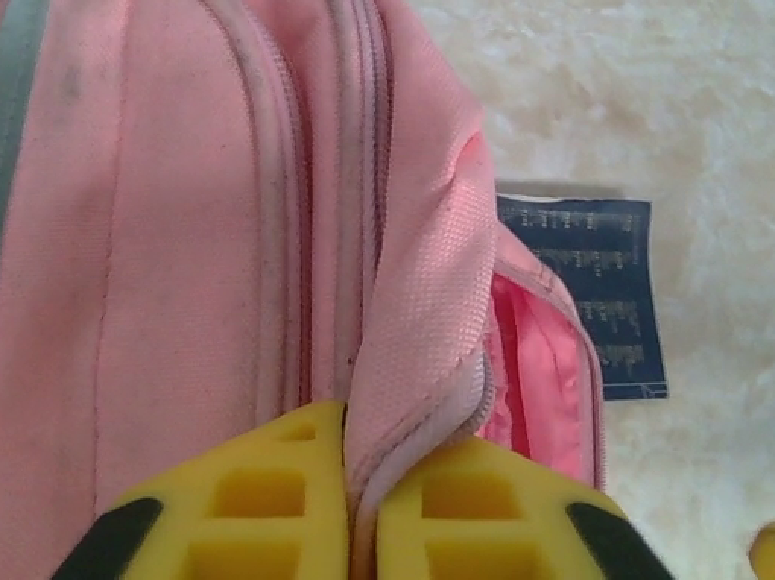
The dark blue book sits 13.2 in from the gripper's fingertips.
